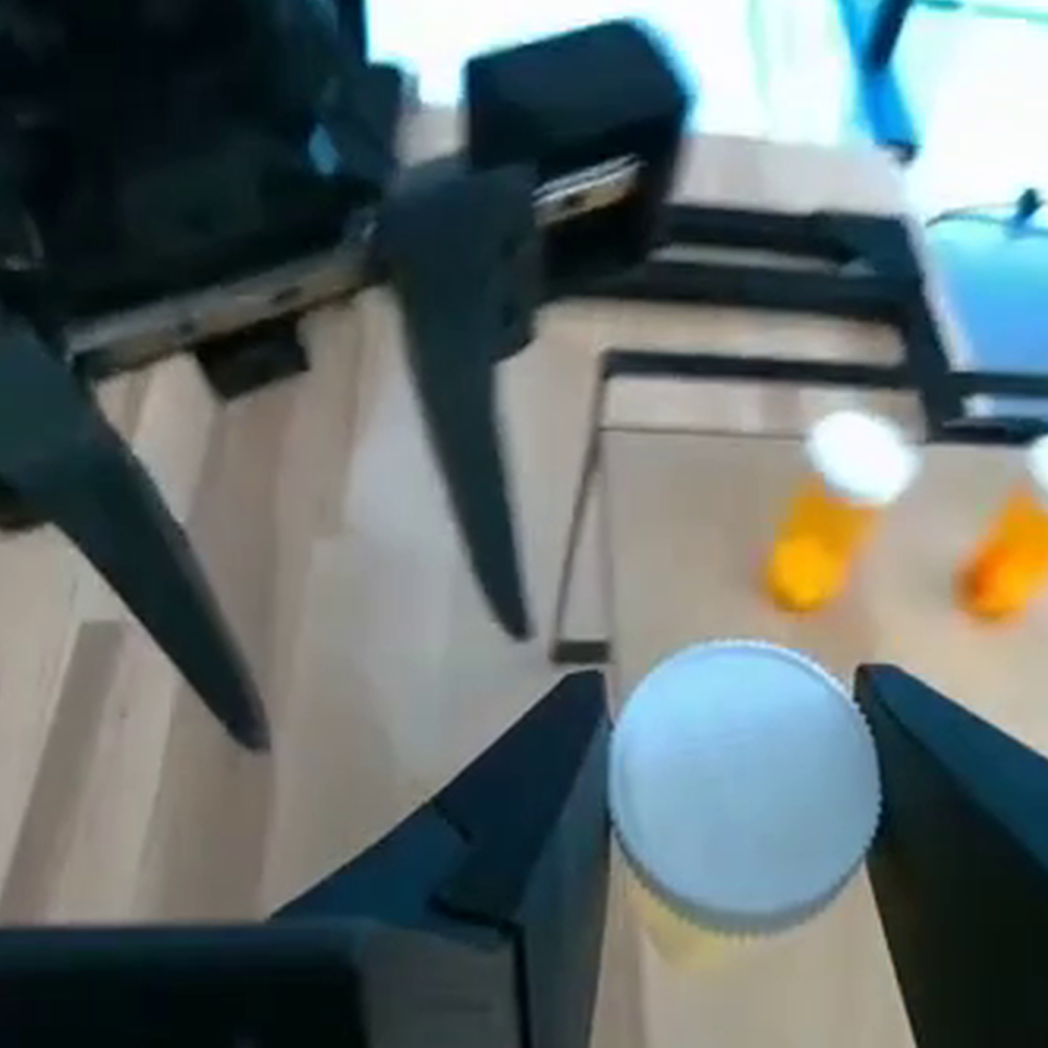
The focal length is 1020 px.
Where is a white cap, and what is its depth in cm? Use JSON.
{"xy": [744, 785], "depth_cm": 9.1}
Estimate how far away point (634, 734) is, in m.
0.09
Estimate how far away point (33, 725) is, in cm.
39.3
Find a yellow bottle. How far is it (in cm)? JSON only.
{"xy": [863, 457], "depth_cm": 26.0}
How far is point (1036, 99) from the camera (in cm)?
253.8
